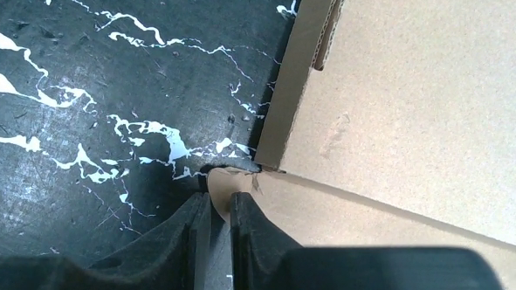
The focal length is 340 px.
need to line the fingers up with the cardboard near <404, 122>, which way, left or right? right
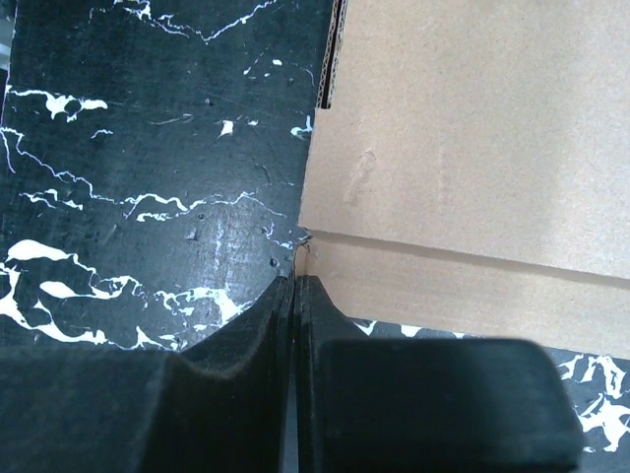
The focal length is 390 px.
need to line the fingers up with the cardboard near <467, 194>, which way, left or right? right
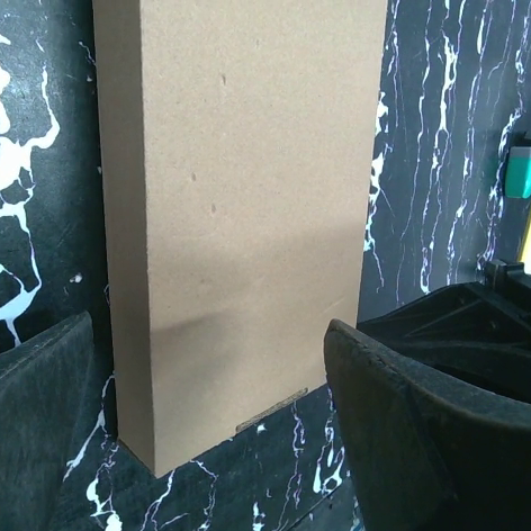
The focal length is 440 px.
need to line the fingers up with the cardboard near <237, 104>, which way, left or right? right
